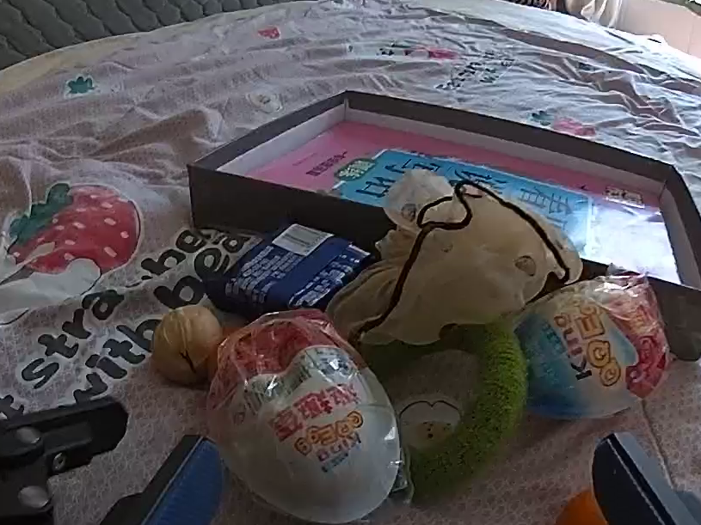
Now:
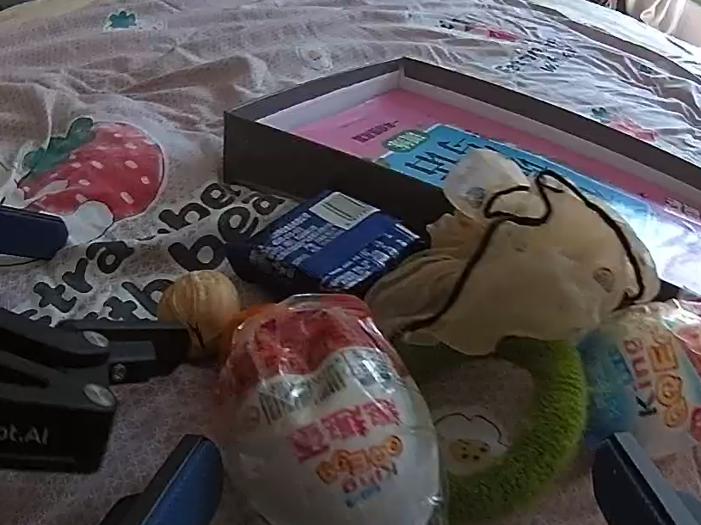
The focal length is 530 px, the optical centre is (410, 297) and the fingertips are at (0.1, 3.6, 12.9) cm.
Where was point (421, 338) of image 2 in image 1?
[377, 338]
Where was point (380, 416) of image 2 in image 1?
[341, 396]
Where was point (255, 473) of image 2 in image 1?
[247, 459]
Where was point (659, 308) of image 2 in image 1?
[586, 284]
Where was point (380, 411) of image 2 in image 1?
[341, 392]
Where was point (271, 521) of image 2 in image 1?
[264, 497]
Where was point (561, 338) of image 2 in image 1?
[494, 320]
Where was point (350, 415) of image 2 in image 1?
[317, 398]
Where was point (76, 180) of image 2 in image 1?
[62, 241]
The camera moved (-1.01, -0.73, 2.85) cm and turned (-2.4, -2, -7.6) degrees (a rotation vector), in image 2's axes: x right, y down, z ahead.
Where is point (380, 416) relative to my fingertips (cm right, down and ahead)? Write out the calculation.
Match in image 1: (341, 396)
Lens distortion: small
Corrected for the turn = (341, 396) rotated by (2.4, 2, 7.6) degrees = (349, 364)
Shift in y = 364 - 416 = -52 px
Pixels from centre = 364 - 297 = 67 px
Depth = (focal length * move down - pixels from centre * move ahead) / shift = (530 * (-0.73) - 67 * 2.85) / (-52) = (-386.9 - 190.95) / (-52) = -577.85 / (-52) = 11.1 cm
Right of the camera = (x - centre x) * depth / focal length = (380 - 410) * 11.1 / 530 = -0.6 cm
Down from the camera = (y - centre y) * depth / focal length = (416 - 297) * 11.1 / 530 = 2.5 cm
From the fingertips = (right, down, depth) - fingertips = (-0.6, 2.5, 11.1) - (0.1, 3.6, 12.9) = (-0.7, -1.1, -1.8) cm
Between the fingers? maybe
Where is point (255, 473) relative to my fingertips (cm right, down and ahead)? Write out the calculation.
Match in image 1: (247, 459)
Lens distortion: noticeable, but triangulation still works here
Corrected for the turn = (247, 459) rotated by (2.4, 2, 7.6) degrees = (251, 412)
Shift in y = 412 - 473 = -61 px
Pixels from centre = 412 - 297 = 115 px
Depth = (focal length * move down - pixels from centre * move ahead) / shift = (530 * (-0.73) - 115 * 2.85) / (-61) = (-386.9 - 327.75) / (-61) = -714.65 / (-61) = 11.7 cm
Right of the camera: about -3.7 cm
Down from the camera: about 4.2 cm
From the fingertips = (right, down, depth) - fingertips = (-3.7, 4.2, 11.7) - (0.1, 3.6, 12.9) = (-3.8, 0.6, -1.2) cm
Between the fingers? maybe
